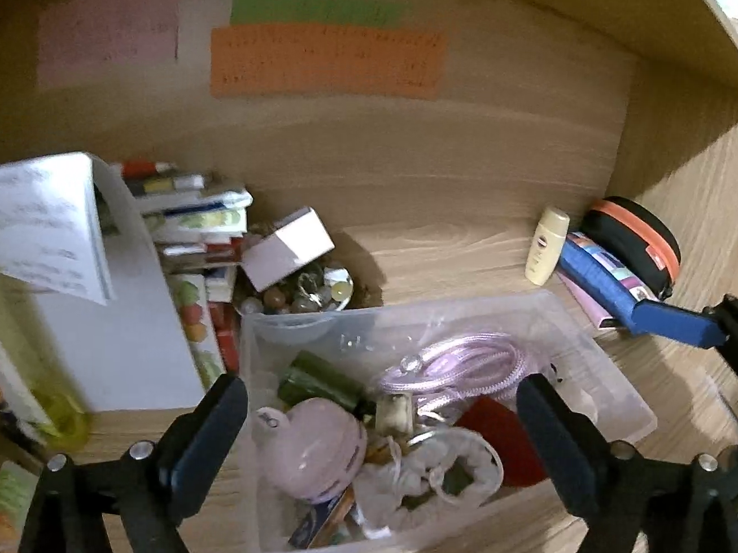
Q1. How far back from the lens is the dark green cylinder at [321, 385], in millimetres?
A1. 216 mm

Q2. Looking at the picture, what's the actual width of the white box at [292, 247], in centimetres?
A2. 3.5 cm

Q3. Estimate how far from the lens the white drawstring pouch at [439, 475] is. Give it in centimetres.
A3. 14.8 cm

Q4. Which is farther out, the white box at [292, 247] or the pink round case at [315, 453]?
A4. the white box

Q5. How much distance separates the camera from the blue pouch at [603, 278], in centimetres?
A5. 34.9 cm

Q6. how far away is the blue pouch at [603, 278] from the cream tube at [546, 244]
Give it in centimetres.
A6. 8.3 cm

